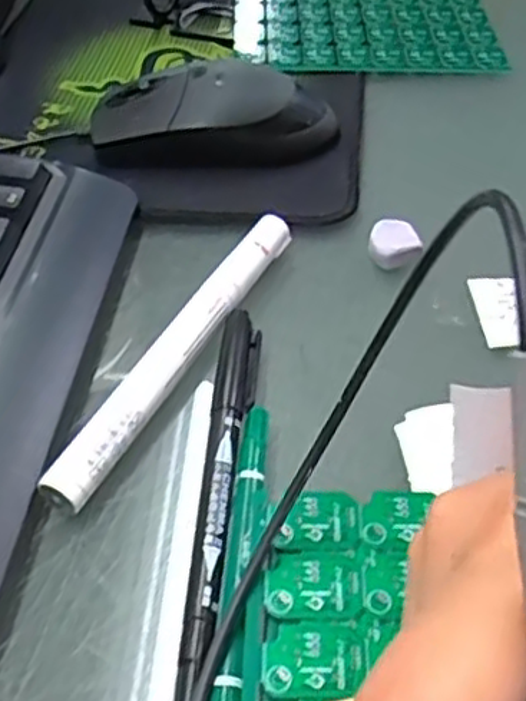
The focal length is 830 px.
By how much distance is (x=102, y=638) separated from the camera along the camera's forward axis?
0.776 feet

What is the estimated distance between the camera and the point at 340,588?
226mm

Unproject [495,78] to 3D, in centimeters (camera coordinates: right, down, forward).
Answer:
(12.8, -15.0, 44.0)

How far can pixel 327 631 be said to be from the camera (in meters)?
0.22

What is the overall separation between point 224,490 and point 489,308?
0.429 feet

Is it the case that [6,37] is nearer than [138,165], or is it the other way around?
[138,165]

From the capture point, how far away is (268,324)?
1.022ft

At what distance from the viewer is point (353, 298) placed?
12.86 inches

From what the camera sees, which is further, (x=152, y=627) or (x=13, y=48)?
(x=13, y=48)

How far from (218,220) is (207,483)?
138mm

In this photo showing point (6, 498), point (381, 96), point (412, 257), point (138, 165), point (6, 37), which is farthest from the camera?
point (6, 37)

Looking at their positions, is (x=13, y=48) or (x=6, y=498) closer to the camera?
(x=6, y=498)

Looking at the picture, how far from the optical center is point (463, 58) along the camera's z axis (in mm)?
450

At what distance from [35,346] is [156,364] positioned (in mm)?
44

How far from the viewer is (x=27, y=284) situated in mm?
310

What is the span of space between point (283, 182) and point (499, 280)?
11.1 centimetres

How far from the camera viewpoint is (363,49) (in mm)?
454

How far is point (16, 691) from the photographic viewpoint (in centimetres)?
23.0

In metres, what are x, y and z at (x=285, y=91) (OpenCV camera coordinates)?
(0.011, -0.121, 0.378)

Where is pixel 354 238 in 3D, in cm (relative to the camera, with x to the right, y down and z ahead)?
(3.9, -4.8, 34.7)

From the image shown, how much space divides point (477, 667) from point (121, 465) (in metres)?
0.16

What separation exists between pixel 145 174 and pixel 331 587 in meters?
0.22

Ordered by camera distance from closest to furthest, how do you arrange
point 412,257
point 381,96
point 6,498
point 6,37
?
point 6,498
point 412,257
point 381,96
point 6,37
